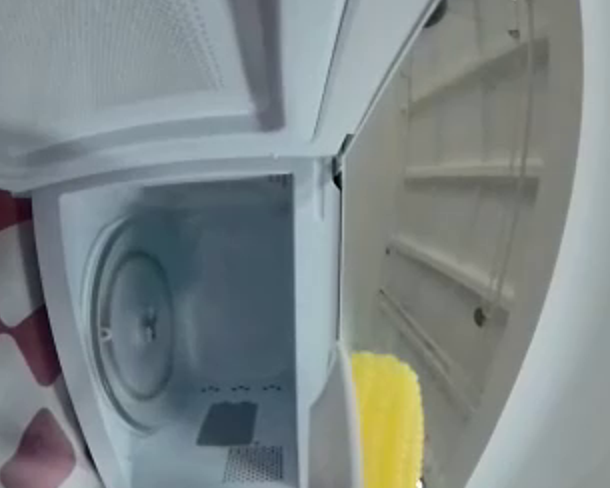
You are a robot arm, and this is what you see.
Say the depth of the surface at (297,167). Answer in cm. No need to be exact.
approx. 21 cm

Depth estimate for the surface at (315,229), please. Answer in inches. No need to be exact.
approx. 8 in

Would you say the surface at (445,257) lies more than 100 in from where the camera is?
yes

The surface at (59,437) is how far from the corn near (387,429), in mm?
approx. 288 mm

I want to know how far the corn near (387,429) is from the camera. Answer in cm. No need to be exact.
approx. 10 cm

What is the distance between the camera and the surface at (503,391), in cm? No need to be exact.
approx. 132 cm

